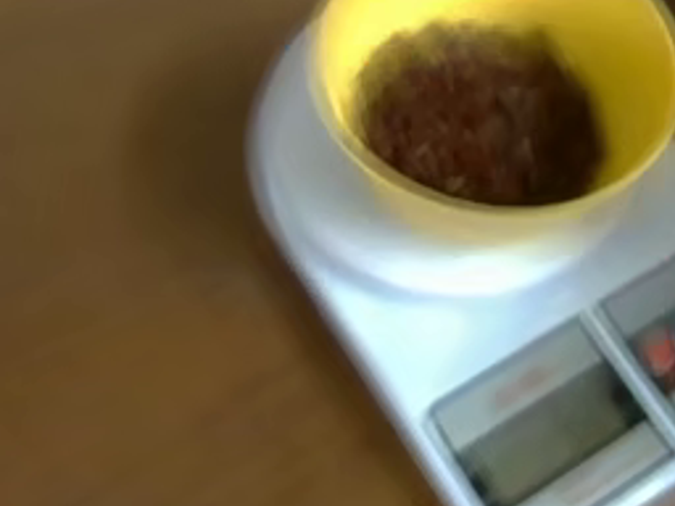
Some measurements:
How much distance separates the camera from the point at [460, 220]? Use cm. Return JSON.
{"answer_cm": 26.0}

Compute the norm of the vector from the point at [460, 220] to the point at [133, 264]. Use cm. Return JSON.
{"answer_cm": 14.3}

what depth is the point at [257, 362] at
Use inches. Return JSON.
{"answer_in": 12.6}

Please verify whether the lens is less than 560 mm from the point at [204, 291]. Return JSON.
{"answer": true}

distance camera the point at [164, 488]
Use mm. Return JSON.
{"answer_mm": 300}

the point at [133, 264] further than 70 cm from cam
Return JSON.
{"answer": false}

